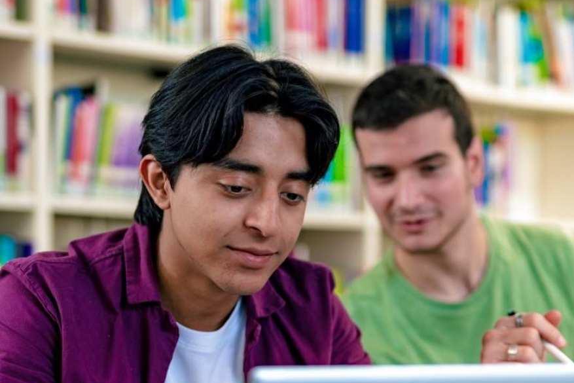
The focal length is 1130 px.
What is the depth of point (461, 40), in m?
3.41
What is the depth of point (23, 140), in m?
2.60
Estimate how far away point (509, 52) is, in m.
3.51
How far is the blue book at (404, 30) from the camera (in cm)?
328.9
